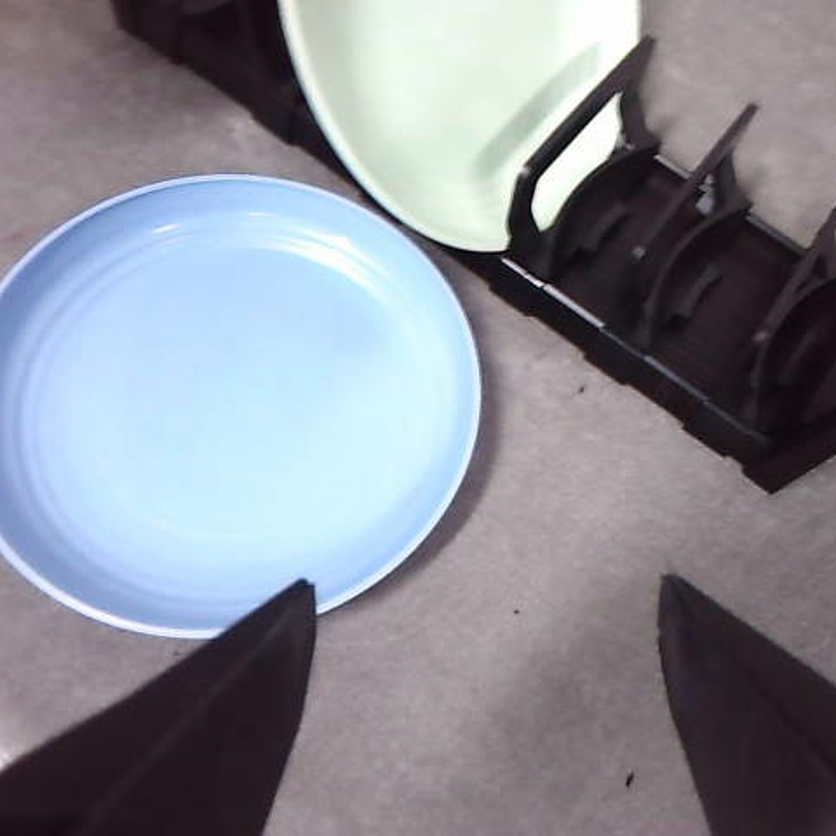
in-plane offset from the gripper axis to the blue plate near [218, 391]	Left 11.3cm, down 3.9cm.
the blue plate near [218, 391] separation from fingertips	24.2cm.
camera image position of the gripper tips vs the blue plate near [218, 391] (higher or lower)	Lower.
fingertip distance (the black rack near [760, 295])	31.1cm.
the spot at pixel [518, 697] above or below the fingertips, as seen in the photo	Below.
